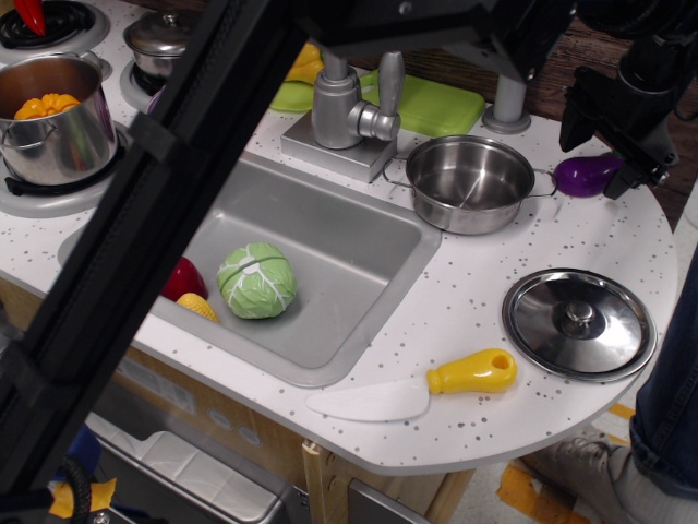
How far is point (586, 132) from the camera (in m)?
0.538
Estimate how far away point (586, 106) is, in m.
0.504
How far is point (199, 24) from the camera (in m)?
0.178
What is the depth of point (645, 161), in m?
0.474
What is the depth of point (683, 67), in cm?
40.7
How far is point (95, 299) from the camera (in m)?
0.178
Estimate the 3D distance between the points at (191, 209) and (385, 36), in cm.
7.1
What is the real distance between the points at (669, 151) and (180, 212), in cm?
39.4
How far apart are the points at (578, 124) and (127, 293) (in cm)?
42.6
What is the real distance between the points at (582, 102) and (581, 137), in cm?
4.6
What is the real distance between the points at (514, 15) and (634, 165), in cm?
34.0
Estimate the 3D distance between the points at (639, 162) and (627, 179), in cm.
1.6
